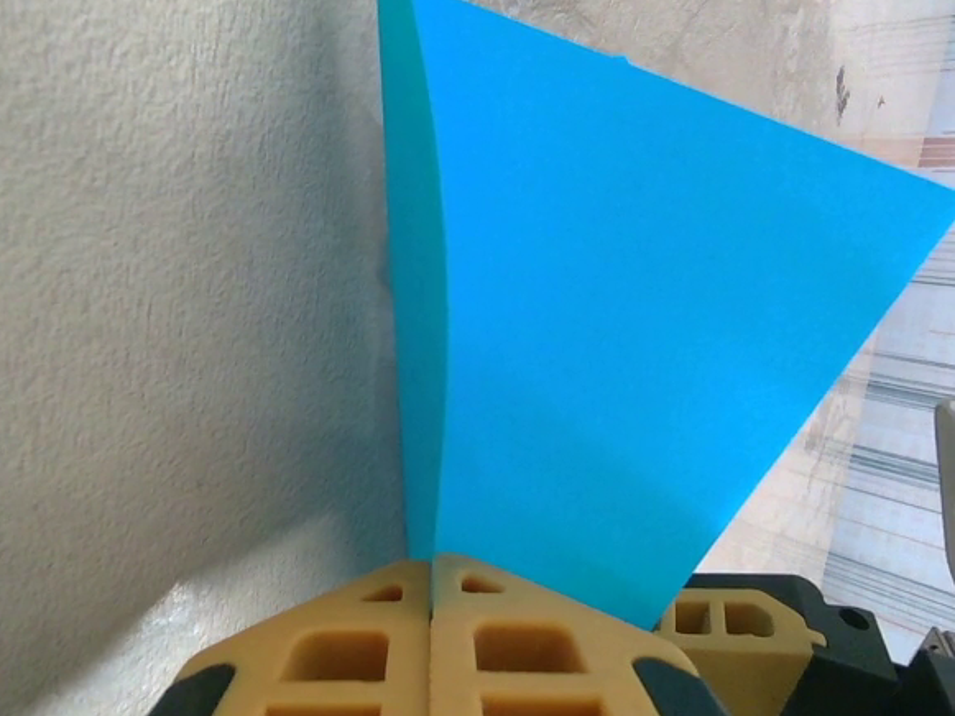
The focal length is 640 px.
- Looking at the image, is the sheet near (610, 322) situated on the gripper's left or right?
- Right.
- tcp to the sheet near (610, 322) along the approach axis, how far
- 26 millimeters.
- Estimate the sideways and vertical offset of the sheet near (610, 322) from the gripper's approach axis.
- 29 millimeters right / 30 millimeters up.
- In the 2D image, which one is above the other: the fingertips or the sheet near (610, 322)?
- The sheet near (610, 322).
